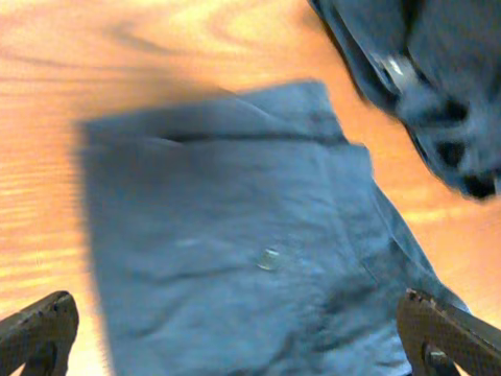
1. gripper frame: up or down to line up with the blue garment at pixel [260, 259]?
It's down.
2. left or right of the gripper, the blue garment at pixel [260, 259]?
Easy: right.
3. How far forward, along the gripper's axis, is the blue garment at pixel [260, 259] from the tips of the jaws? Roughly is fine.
That'd be 0.13 m.
